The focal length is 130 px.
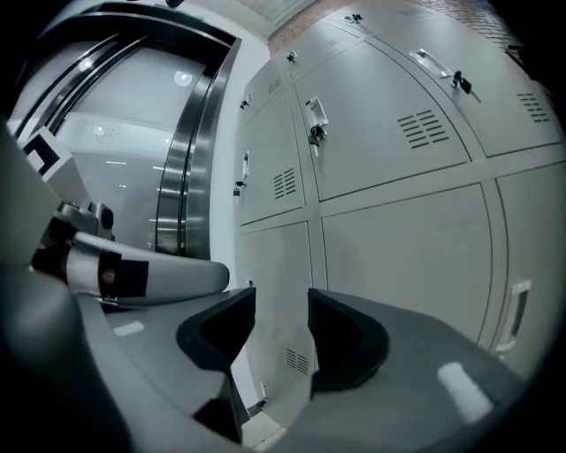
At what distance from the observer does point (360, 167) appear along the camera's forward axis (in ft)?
0.627

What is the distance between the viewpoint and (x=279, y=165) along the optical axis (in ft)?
1.071

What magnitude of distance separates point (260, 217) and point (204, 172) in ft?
0.877

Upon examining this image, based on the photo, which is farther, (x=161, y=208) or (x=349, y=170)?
(x=161, y=208)

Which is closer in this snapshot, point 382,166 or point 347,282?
point 382,166

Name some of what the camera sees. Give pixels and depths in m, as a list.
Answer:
- handle (316, 116): 0.251 m

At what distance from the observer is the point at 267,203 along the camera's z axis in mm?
348

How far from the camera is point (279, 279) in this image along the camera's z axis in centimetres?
30.4

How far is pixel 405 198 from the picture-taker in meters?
0.145

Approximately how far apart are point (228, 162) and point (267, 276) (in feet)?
1.494

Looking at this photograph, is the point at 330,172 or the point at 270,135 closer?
the point at 330,172

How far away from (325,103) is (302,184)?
0.655ft

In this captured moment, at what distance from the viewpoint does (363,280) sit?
179 mm

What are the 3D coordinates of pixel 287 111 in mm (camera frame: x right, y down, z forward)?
(15, -320, 315)

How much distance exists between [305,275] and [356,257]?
0.107 metres

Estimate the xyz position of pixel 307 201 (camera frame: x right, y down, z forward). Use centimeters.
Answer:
(5.0, -4.6, 26.2)

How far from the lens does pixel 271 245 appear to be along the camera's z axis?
33.0 centimetres

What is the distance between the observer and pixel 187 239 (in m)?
0.340
